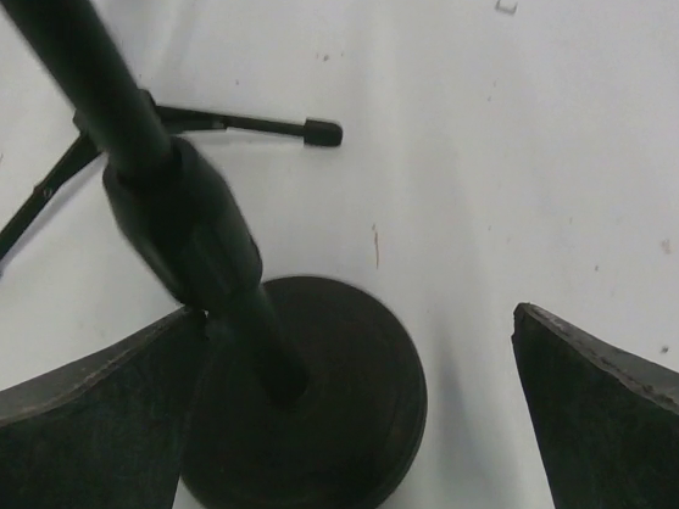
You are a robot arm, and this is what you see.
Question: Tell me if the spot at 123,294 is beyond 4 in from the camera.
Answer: yes

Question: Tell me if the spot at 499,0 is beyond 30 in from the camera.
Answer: no

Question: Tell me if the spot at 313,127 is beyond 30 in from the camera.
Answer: no

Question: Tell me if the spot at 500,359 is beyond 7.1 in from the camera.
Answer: yes

